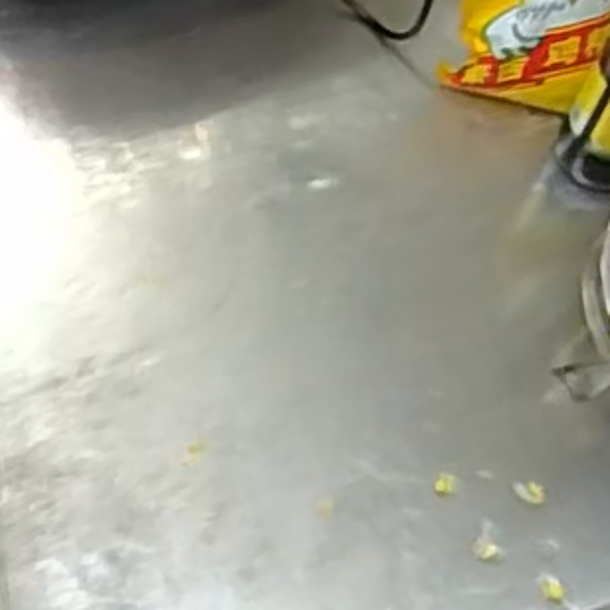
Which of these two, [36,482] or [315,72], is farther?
[315,72]

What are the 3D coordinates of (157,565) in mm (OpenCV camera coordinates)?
(-90, 157, 716)

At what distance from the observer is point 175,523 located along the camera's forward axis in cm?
73.0

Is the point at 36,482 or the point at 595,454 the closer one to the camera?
the point at 36,482

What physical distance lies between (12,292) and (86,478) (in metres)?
0.141

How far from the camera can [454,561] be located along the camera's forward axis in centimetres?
74.9

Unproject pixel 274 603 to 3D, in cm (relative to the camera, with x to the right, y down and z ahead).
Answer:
(-1.9, 17.7, 71.7)

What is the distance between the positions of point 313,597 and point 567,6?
1.497 feet

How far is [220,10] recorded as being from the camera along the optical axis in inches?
36.96

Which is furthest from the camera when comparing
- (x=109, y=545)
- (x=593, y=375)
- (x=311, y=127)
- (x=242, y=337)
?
(x=311, y=127)

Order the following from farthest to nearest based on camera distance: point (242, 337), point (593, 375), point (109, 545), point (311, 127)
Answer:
point (311, 127)
point (242, 337)
point (109, 545)
point (593, 375)

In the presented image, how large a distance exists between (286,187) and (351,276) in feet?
0.280

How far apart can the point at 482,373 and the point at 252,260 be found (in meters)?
0.175

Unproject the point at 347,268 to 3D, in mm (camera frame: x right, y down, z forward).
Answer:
(30, -26, 837)

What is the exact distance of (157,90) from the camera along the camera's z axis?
2.912ft

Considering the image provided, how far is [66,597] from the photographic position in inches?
27.75

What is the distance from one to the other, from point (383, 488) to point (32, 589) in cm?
22.8

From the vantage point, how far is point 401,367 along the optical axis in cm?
81.1

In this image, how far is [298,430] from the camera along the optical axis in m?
0.776

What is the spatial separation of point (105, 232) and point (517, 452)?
0.316m

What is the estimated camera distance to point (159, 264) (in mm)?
813

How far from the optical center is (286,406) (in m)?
0.782

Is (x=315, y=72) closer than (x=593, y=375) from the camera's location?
No
